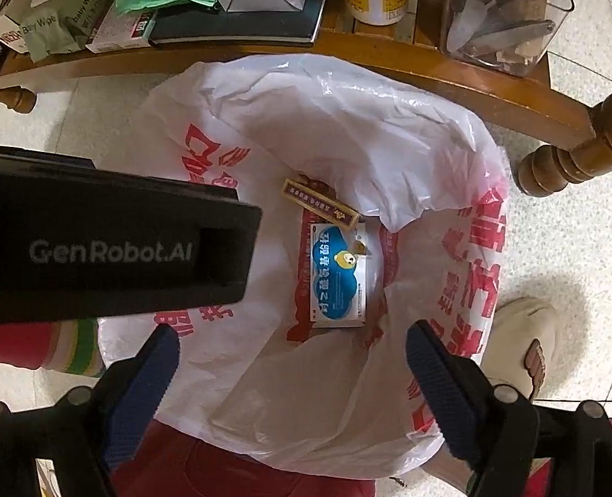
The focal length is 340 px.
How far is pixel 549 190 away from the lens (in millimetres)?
310

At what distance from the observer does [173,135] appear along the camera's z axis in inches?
8.22

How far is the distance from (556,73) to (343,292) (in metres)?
0.30

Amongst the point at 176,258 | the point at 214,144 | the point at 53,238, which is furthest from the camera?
the point at 214,144

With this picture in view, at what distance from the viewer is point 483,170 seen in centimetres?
15.6

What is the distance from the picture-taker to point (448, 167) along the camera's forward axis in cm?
18.4

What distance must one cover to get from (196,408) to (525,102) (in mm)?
313

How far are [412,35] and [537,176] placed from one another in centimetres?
21.6

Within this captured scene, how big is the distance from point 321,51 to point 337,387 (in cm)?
25.7

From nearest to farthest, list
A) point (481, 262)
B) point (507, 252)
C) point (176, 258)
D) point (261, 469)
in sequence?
point (176, 258) < point (481, 262) < point (261, 469) < point (507, 252)

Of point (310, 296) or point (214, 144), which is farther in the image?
point (310, 296)

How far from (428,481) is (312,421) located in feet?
1.03

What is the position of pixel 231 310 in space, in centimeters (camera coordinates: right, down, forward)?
(-6.4, 5.3, 28.5)

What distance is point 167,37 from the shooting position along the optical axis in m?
0.23

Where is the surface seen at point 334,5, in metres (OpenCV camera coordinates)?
(0.024, -0.192, 0.219)

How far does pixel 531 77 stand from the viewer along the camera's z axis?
7.72 inches

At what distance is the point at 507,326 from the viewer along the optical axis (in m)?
0.32

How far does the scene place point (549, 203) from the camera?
1.140 feet

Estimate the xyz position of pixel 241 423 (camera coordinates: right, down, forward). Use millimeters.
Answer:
(-39, 108, 187)

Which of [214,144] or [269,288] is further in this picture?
[269,288]

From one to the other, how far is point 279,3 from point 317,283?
0.905 ft

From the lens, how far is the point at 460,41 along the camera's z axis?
18.8cm

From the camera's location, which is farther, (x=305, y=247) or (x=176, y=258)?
(x=305, y=247)
